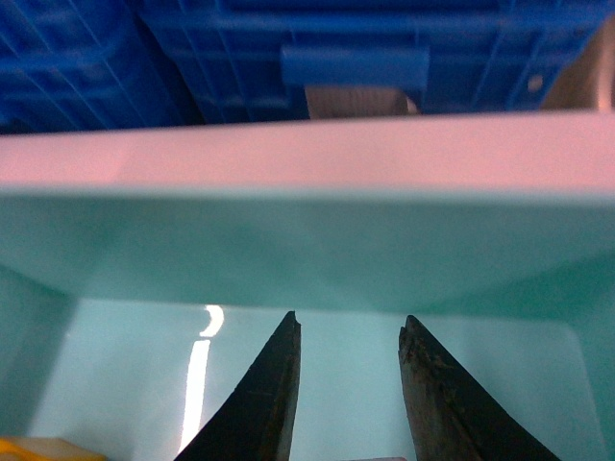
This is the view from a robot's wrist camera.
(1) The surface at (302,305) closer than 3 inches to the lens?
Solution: no
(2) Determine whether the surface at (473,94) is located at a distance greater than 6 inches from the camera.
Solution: yes
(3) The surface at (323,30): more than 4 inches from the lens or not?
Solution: yes
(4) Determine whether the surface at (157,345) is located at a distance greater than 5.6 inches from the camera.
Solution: yes
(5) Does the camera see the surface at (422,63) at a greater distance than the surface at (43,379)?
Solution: yes
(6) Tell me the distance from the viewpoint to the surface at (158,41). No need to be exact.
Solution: 11 inches
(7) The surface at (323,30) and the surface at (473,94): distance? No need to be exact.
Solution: 5 inches
